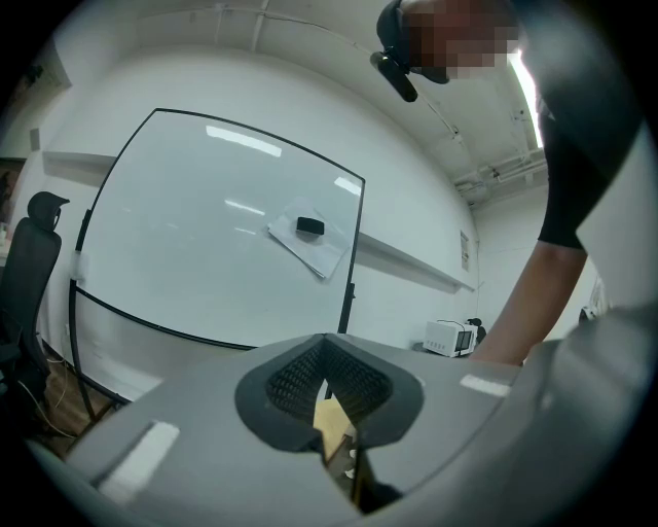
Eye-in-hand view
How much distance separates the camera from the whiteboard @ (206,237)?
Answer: roughly 462 millimetres
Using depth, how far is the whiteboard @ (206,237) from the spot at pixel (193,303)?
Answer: roughly 233 millimetres
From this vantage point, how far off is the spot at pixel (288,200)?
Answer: roughly 605 millimetres
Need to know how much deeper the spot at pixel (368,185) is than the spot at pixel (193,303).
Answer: roughly 616 millimetres
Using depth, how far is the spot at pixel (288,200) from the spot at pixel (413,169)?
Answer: roughly 1550 millimetres
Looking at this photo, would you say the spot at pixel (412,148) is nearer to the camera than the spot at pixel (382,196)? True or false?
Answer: false
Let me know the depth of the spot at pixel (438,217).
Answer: roughly 1517 millimetres
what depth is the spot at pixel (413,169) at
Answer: roughly 1406 millimetres
